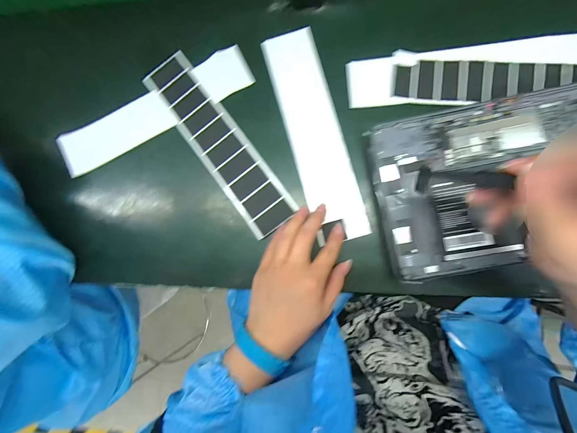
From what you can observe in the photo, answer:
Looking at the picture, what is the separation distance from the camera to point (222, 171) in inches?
12.96

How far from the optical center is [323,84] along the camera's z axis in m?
0.32

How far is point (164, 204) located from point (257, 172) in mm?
128

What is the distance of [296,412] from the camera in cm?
18.5

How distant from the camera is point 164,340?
44.91 inches

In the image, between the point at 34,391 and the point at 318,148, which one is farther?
the point at 34,391

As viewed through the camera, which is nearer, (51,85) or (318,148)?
(318,148)

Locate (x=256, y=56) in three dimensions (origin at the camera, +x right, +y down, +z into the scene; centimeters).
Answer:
(-4.1, -20.5, 33.3)

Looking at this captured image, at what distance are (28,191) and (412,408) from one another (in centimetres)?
53.4

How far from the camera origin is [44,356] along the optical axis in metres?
0.42

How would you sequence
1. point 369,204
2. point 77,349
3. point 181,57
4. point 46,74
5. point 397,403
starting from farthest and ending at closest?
point 77,349, point 46,74, point 181,57, point 369,204, point 397,403

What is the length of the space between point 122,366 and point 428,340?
0.71m

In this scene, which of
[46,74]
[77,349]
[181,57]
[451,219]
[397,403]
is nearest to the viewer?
[397,403]

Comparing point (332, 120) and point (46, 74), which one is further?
point (46, 74)

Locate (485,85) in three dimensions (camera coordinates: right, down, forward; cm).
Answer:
(22.7, -15.1, 30.0)

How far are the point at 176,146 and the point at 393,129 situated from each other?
0.26 meters

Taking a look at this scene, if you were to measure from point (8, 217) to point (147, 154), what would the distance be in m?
0.16

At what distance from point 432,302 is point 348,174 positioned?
275 millimetres

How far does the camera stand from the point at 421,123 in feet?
0.91

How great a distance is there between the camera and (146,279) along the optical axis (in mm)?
339

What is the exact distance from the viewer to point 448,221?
0.878ft

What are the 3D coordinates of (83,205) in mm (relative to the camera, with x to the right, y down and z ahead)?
(-279, -14, 354)

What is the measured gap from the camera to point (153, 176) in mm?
337
